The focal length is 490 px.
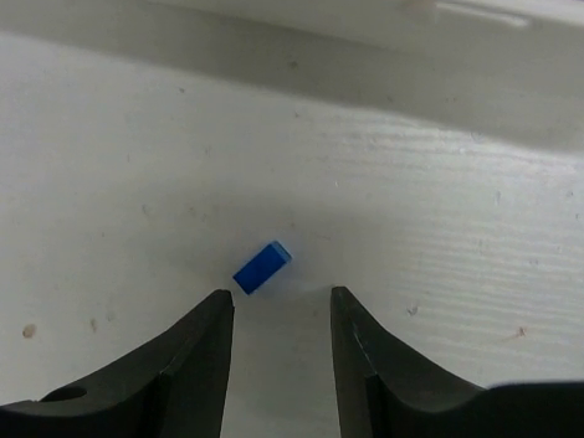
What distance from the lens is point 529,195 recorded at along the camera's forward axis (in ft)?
0.466

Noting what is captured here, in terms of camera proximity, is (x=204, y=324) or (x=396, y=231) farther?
(x=396, y=231)

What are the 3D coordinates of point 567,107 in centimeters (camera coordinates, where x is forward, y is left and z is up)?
(13.9, -7.9, 3.2)

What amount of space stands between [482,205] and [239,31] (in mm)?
90

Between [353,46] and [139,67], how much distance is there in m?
0.067

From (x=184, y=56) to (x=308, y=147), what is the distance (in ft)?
0.158

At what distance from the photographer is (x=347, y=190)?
15.0cm

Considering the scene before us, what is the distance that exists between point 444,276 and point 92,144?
0.119 m

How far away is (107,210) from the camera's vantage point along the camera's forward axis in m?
0.161

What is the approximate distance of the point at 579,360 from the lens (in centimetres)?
14.3

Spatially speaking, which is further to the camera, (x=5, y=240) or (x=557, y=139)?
(x=5, y=240)

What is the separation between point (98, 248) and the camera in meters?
0.163

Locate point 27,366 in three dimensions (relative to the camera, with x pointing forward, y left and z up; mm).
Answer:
(169, 92, -51)

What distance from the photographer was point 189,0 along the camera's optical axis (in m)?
0.141

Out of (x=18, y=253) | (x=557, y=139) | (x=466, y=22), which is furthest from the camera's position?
(x=18, y=253)

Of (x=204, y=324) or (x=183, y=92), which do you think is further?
(x=183, y=92)

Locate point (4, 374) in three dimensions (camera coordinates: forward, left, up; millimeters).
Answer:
(170, 101, -55)

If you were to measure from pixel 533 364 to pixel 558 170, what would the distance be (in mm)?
58

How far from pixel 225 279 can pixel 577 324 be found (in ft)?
0.352

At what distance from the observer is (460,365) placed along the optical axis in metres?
0.148

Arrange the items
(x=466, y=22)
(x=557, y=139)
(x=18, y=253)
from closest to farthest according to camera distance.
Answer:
1. (x=466, y=22)
2. (x=557, y=139)
3. (x=18, y=253)

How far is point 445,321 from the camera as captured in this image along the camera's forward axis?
0.148 meters

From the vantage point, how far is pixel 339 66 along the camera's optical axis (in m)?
0.148
